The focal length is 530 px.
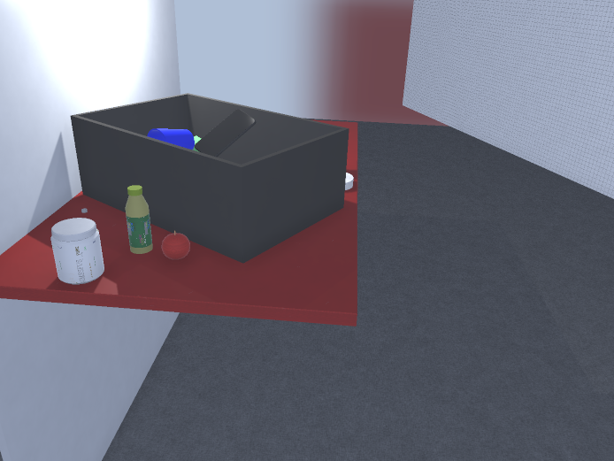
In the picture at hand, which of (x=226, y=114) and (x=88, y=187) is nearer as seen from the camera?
(x=88, y=187)

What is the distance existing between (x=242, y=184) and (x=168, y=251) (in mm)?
221

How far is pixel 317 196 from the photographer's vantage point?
4.347ft

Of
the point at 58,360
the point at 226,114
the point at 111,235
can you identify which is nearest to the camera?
the point at 111,235

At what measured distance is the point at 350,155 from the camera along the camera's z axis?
1.868 metres

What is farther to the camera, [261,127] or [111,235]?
[261,127]

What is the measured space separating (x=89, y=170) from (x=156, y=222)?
0.883ft

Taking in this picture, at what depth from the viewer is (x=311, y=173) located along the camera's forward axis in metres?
1.276

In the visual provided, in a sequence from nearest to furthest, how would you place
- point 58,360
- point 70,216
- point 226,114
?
point 70,216
point 58,360
point 226,114

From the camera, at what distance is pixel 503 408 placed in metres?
2.030

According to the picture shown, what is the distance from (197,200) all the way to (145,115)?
1.676 ft

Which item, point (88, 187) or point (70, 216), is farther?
point (88, 187)

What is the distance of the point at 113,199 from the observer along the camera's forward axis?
4.552ft

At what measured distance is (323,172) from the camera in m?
1.316

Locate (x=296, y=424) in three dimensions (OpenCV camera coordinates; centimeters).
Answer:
(-3.7, 69.8, 192.6)

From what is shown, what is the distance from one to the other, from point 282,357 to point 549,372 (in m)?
1.117

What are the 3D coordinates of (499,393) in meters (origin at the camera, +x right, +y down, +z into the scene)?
(0.758, 0.641, 2.103)

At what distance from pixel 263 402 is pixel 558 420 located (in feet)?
3.614

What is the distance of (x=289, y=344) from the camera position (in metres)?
2.331

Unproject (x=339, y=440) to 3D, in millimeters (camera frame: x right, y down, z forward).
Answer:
(113, 732, 1867)

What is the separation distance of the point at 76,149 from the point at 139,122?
203 millimetres

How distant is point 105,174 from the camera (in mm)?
1370

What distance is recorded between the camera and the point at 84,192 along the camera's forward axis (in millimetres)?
1465
